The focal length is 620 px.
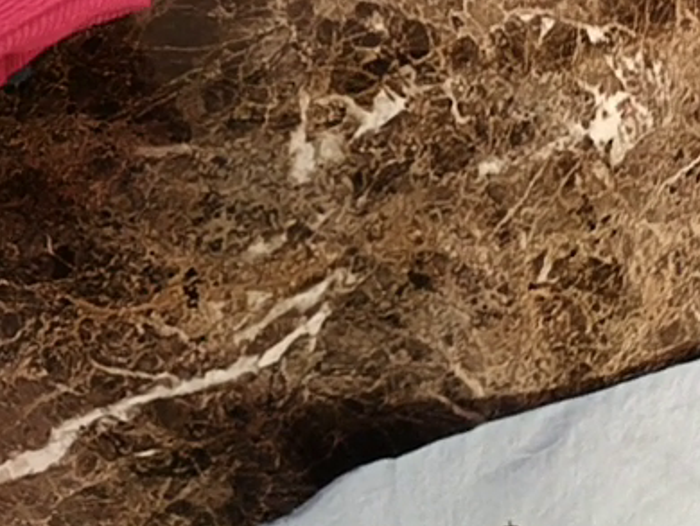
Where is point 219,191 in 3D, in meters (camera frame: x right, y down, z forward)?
(-0.038, -0.021, 0.178)

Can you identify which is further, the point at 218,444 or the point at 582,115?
the point at 582,115

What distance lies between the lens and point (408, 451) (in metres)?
0.196

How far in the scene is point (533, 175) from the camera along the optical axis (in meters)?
0.205

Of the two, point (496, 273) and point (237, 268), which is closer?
point (237, 268)

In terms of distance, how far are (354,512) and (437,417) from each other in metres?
0.041

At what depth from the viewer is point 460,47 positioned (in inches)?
7.75

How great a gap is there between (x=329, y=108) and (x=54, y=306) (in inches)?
4.04

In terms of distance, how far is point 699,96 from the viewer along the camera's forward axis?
0.742 feet

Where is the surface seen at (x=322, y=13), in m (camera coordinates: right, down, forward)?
(-0.008, -0.079, 0.185)

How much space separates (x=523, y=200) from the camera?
204 millimetres

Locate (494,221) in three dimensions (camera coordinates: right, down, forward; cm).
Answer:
(4.8, -1.3, 20.1)

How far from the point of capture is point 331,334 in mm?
188

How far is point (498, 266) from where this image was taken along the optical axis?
7.95 inches

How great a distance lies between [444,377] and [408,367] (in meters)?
0.013

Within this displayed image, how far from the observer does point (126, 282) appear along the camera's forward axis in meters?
0.172

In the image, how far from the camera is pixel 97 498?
171mm

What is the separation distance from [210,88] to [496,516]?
16.8 cm

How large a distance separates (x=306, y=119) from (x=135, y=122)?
0.170ft

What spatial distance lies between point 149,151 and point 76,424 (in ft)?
0.280

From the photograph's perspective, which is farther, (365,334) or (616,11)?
(616,11)
